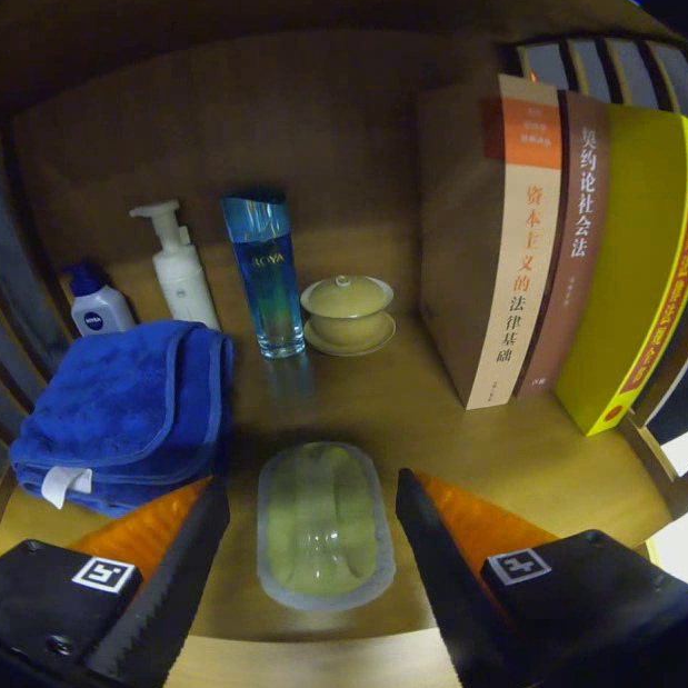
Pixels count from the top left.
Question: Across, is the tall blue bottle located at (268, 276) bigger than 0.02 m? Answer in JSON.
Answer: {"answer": true}

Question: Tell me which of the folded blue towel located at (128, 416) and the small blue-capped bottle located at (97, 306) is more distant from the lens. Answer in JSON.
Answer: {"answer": "small blue-capped bottle"}

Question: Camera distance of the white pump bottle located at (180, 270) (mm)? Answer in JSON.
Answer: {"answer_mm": 320}

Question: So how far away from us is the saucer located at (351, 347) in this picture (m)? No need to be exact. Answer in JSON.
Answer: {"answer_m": 0.34}

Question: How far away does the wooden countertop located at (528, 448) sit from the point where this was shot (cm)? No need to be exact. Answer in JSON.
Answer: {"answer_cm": 23}

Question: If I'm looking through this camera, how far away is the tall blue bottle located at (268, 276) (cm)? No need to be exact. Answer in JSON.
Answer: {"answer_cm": 30}

